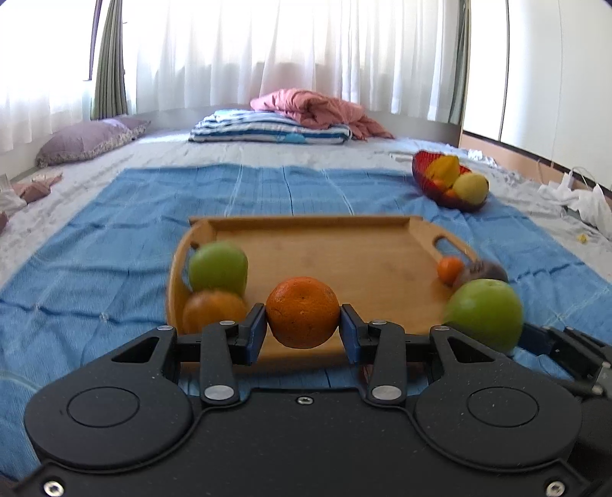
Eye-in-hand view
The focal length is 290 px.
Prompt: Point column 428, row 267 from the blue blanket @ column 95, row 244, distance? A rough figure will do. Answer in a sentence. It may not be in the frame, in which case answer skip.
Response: The distance is about 48 centimetres.

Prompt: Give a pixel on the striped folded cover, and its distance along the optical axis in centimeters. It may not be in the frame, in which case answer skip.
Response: column 267, row 129, 113 centimetres

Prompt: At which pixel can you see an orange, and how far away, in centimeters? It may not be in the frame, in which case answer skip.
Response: column 214, row 311, 20 centimetres

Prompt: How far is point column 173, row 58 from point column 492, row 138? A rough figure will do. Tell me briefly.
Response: Close to 195 centimetres.

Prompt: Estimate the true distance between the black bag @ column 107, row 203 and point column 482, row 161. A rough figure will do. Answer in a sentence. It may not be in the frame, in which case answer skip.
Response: skip

